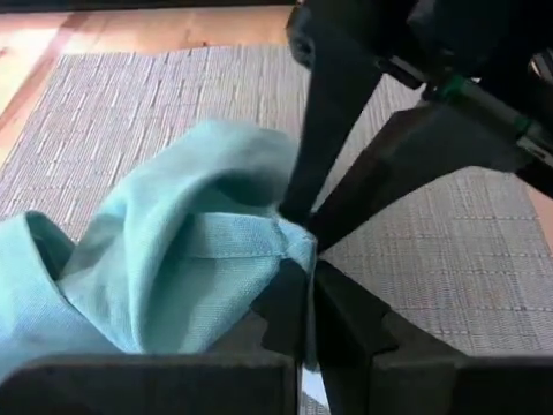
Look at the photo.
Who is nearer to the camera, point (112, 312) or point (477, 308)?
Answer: Point (112, 312).
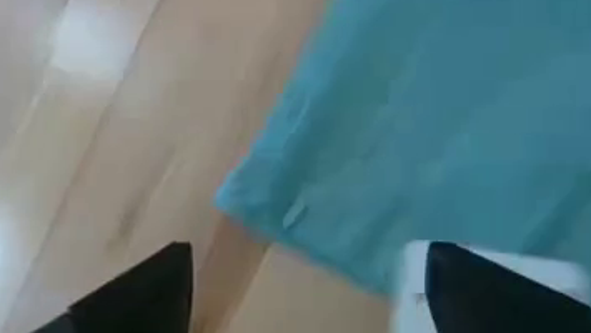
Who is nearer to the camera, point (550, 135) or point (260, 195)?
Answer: Point (550, 135).
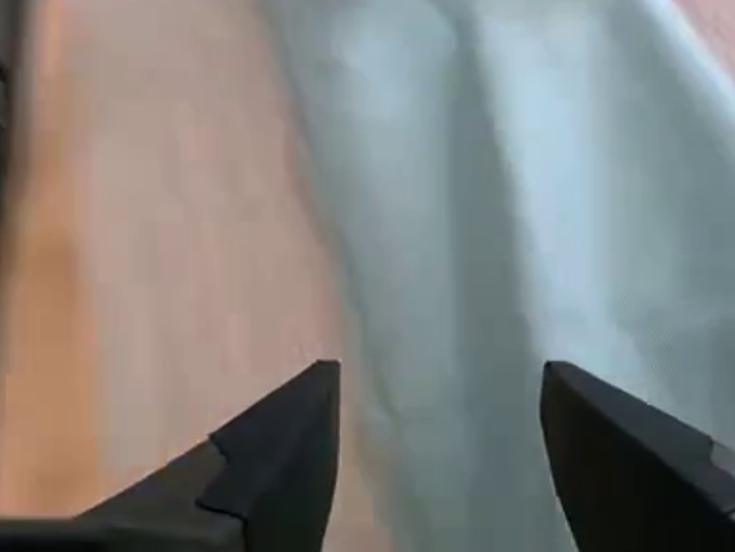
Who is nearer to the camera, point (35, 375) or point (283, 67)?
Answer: Point (35, 375).
